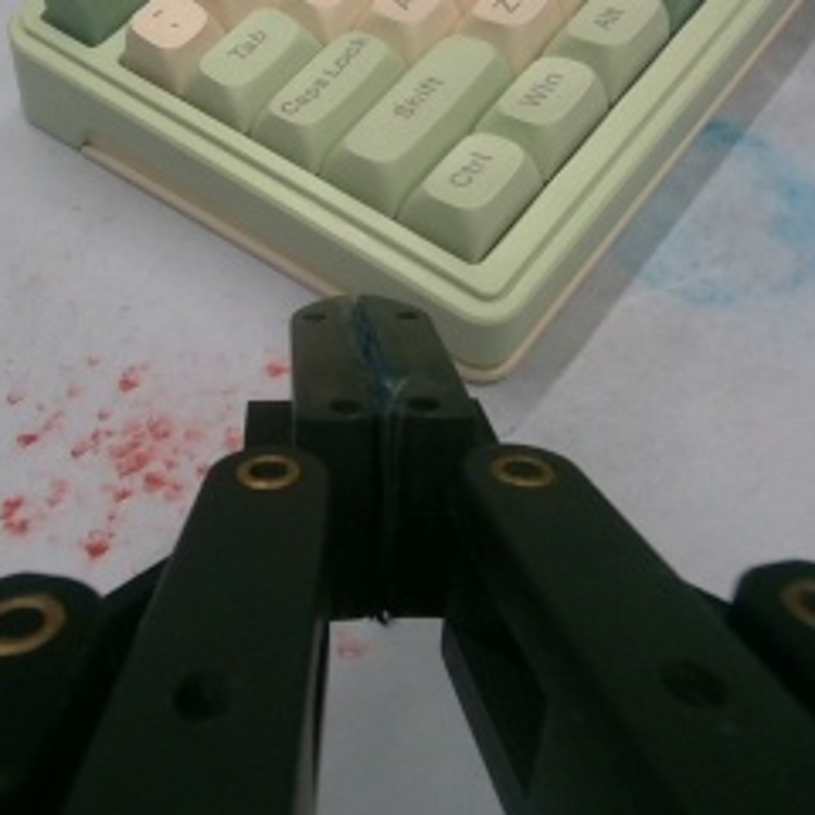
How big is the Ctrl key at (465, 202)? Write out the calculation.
True size ~ 2.2 cm
Opposite edges: (434, 240), (515, 144)
Apparent size = sqrt((515 - 434)**2 + (240 - 144)**2) = 126 px
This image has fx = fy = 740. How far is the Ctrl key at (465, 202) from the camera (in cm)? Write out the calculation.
Depth = focal length * true size / apparent size = 740 * 2.2 / 126 = 12.9 cm
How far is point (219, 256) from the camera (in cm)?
17.0
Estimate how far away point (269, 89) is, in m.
0.151
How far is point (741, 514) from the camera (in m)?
0.127
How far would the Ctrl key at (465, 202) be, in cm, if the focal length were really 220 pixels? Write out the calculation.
Depth = focal length * true size / apparent size = 220 * 2.2 / 126 = 3.8 cm
